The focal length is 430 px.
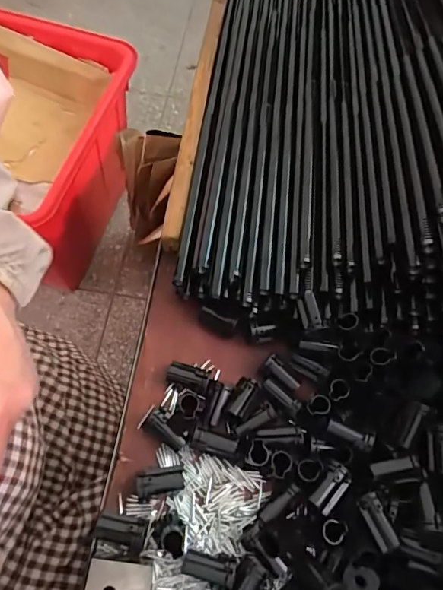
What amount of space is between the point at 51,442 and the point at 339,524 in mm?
287

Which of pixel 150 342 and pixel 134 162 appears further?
pixel 134 162

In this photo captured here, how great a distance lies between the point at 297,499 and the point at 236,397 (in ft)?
0.286

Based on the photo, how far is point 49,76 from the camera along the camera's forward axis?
3.685 ft

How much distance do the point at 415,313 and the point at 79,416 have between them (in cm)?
34.8

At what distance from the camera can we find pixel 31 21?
109.4 cm

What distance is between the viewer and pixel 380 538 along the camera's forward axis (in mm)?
286

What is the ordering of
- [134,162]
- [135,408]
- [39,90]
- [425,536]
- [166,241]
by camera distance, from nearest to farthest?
[425,536], [135,408], [166,241], [134,162], [39,90]

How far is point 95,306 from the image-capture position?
1.168 metres

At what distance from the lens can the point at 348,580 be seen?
0.286 meters

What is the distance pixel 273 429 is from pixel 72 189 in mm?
785

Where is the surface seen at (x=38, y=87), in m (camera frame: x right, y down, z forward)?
(-0.481, -0.544, 1.152)

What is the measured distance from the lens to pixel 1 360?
0.788ft

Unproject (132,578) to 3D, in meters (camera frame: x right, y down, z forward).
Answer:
(-0.056, 0.179, 0.269)

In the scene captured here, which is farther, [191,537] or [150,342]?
[150,342]

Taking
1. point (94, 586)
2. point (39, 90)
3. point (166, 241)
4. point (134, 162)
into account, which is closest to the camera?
point (94, 586)

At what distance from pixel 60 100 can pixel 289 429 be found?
1.136m

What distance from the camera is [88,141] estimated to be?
0.887m

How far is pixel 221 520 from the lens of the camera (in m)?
0.320

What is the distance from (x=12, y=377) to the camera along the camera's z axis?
0.794 ft

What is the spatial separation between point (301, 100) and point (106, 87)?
79.8cm

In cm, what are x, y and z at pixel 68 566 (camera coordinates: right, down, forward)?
(-14.0, 25.0, 39.1)

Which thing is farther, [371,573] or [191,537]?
[191,537]
